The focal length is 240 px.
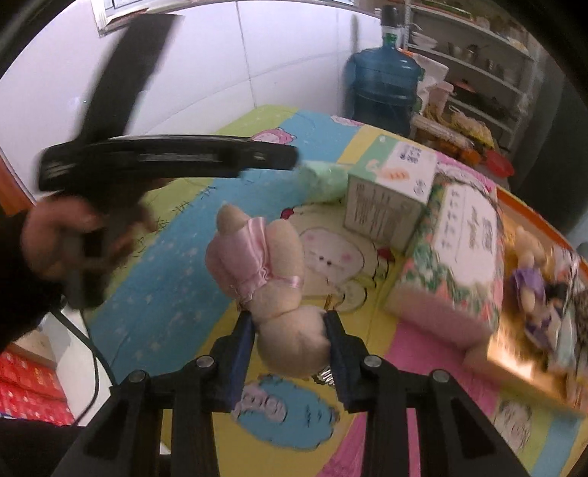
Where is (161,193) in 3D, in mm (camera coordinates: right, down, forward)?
(-188, -67, 291)

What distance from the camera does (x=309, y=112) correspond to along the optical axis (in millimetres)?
399

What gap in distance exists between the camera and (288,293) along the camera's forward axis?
4.42 inches

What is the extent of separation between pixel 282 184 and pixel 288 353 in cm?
21.3

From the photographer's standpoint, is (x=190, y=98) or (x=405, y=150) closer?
(x=405, y=150)

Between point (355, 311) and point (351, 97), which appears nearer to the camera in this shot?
point (355, 311)

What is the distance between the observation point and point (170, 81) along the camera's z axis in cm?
27.2

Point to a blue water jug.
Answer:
(384, 85)

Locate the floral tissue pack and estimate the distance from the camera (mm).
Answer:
(456, 252), 133 mm

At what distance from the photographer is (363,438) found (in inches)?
4.48

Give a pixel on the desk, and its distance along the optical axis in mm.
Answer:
(178, 294), 194 mm

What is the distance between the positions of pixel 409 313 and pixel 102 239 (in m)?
0.219

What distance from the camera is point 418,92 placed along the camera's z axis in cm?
89.6

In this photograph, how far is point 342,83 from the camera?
73.7cm

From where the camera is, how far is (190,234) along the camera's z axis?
23.7 cm

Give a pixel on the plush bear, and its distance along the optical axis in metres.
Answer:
(270, 271), 0.117 metres

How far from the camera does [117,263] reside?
13.4 centimetres

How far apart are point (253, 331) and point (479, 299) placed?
0.140 metres

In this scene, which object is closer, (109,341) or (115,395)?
(115,395)

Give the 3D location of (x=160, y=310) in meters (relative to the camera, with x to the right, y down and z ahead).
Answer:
(-0.124, 0.065, 0.185)

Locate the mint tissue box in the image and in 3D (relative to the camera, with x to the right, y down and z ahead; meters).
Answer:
(392,191), at (0.073, -0.036, 0.162)

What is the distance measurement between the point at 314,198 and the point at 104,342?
271 mm
